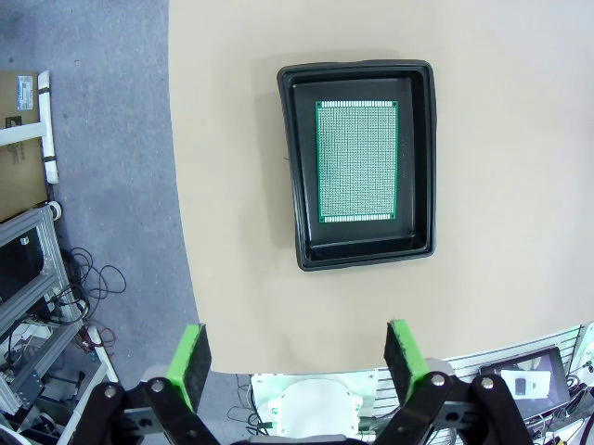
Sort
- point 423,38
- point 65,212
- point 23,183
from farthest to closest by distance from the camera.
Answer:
point 65,212 > point 23,183 > point 423,38

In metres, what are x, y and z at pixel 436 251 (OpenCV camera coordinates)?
(0.156, 0.028, 0.353)

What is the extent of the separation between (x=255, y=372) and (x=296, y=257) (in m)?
0.194

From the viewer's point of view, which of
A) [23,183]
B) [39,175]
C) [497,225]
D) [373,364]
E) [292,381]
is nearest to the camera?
[497,225]

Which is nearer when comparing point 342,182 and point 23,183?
point 342,182

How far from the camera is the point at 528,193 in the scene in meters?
0.330

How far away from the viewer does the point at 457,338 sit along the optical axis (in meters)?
0.398

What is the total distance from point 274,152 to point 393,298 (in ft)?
0.696

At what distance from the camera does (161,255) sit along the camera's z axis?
50.77 inches

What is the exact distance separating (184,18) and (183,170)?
0.154 m

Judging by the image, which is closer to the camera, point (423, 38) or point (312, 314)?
point (423, 38)

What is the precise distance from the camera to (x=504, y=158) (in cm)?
31.6

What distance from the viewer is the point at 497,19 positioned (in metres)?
0.263

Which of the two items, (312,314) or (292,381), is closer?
(312,314)

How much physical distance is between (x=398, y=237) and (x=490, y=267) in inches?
5.42

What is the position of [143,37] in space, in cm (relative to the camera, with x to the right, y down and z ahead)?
(-55.6, -68.3, 98.3)

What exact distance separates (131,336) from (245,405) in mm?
707

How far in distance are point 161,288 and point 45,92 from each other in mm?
985

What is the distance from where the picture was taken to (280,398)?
578mm

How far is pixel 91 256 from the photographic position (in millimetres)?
1300

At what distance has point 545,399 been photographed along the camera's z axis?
527 millimetres

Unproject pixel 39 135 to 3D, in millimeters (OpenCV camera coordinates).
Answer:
(-1034, -364, 1021)

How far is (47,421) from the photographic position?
134.7cm
